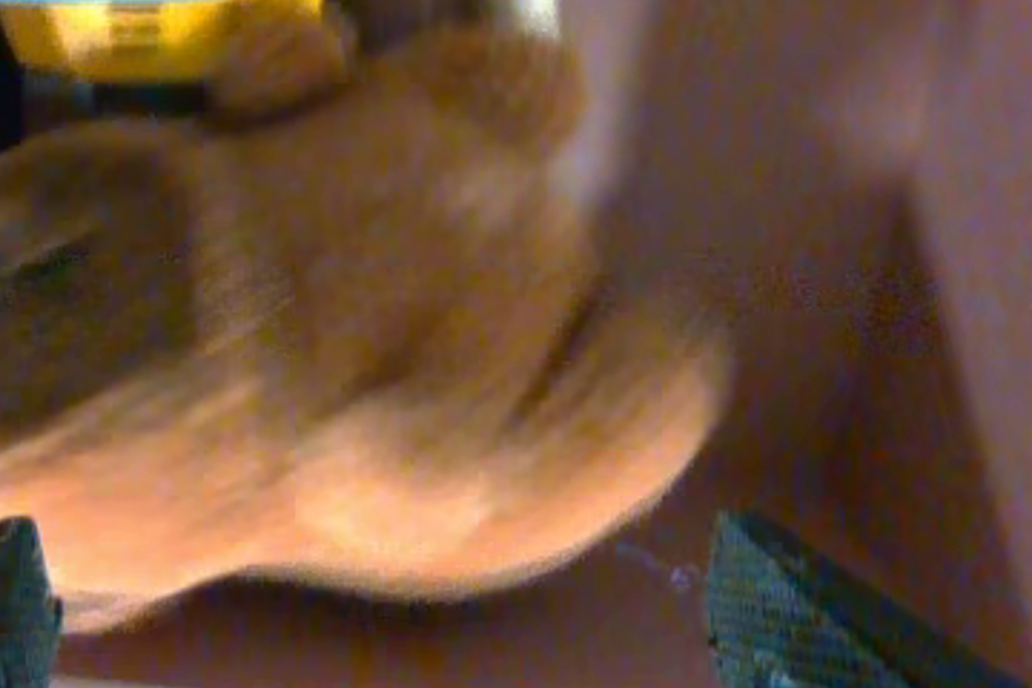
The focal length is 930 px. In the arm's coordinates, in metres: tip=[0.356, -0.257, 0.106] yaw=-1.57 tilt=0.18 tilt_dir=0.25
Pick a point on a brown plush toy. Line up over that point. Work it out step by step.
Brown plush toy: at (268, 359)
Where the gripper would land: (390, 449)
Gap right in the image ≈ -0.016 m
Gap up in the image ≈ 0.010 m
Image right, in the arm's axes = (cos(yaw), sin(yaw)) = (cos(-1.57), sin(-1.57)) = (0.001, -1.000)
Image up, in the arm's axes = (-sin(yaw), cos(yaw)) = (1.000, 0.001)
Move = gap right × image right + gap up × image up = -0.016 × (0.001, -1.000) + 0.010 × (1.000, 0.001) = (0.010, 0.016) m
New position = tip + move = (0.356, -0.257) + (0.010, 0.016) = (0.366, -0.241) m
Length of the move = √(0.010² + 0.016²) = 0.019 m
Lined up to begin with (within 0.02 m)? 0.019 < 0.02, so yes
